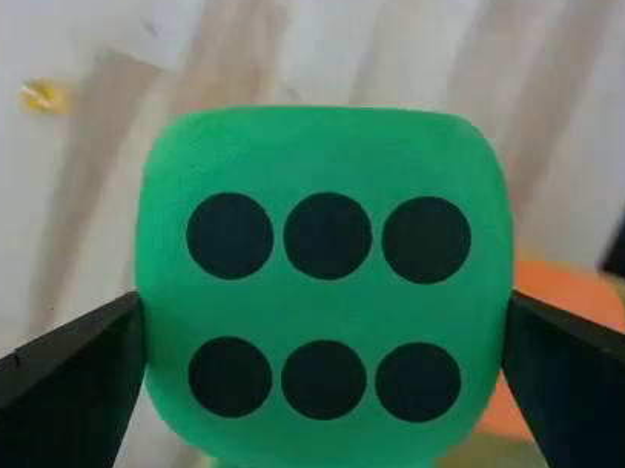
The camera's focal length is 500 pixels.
depth order the green die located at (321,295) vs pixel (5,275) - farther = Pixel (5,275).
pixel (163,214) range from camera = 95 millimetres.
deeper of pixel (535,393) and pixel (532,3) = Pixel (532,3).
spatial distance pixel (532,3) to the green die located at (321,295) = 245 millimetres.
pixel (103,445) depth from viewpoint = 83 millimetres.
nearer to lens (pixel (524,396) / pixel (393,56)) = Pixel (524,396).
d(pixel (163,214), pixel (524,396)) = 78 millimetres.
